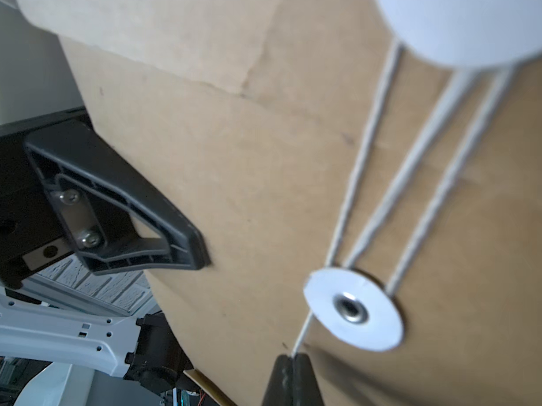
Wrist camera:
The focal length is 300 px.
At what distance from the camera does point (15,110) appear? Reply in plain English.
In camera coordinates, point (15,110) has a depth of 0.138 m.
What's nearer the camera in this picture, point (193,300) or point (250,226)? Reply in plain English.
Comparing point (193,300) and point (250,226), the smaller distance from the camera belongs to point (250,226).
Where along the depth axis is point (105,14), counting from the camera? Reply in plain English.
Along the camera's viewing axis, point (105,14) is 0.068 m out.
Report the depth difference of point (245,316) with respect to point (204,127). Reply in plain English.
The depth of point (245,316) minus the depth of point (204,127) comes out to 0.049 m.
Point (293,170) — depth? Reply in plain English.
The photo places point (293,170) at a depth of 0.059 m.
